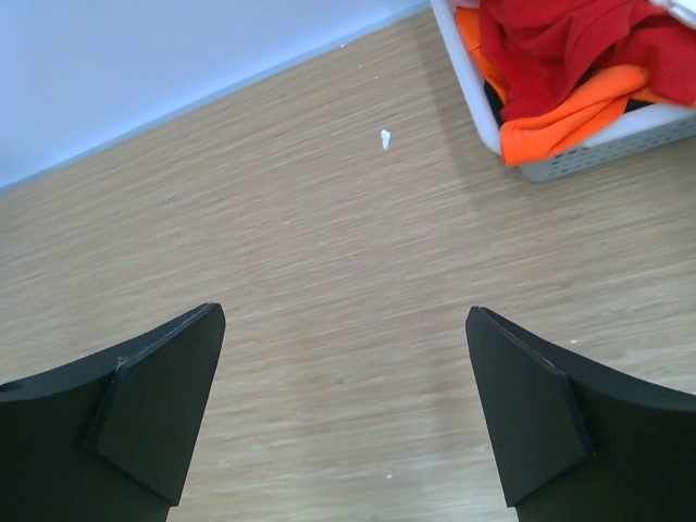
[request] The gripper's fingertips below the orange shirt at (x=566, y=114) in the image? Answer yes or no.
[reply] Yes
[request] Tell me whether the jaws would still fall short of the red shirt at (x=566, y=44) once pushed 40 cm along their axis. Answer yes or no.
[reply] No
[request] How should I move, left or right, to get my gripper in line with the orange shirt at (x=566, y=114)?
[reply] Right
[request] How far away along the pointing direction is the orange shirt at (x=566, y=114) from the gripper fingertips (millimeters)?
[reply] 178 mm
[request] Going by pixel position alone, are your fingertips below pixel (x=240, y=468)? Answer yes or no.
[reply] No
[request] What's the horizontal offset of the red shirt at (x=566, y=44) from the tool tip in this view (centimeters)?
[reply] 14.5 cm right
